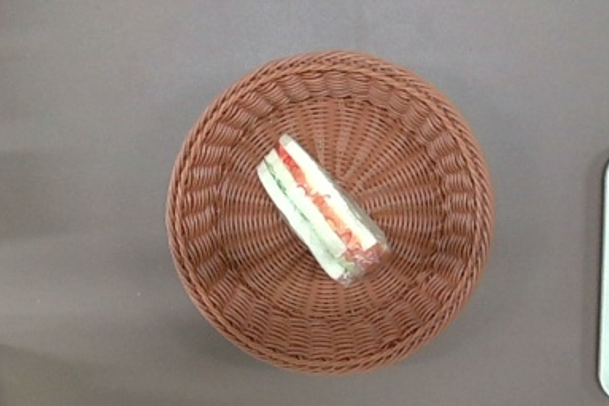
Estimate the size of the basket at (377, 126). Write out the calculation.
Real span: about 29.1 cm
Edges: (216, 327), (444, 99)
Span in pixels = sqrt((444 - 216)^2 + (327 - 99)^2) = 322 px
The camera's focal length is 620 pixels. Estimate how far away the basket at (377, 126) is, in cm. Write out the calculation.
Distance = focal length * real span / span in pixels = 620 * 29.1 / 322 = 56.0 cm
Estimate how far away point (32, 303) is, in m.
0.628
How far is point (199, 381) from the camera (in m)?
0.638
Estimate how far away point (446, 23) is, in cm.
57.8
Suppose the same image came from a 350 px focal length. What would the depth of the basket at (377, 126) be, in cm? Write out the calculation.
Distance = focal length * real span / span in pixels = 350 * 29.1 / 322 = 31.6 cm
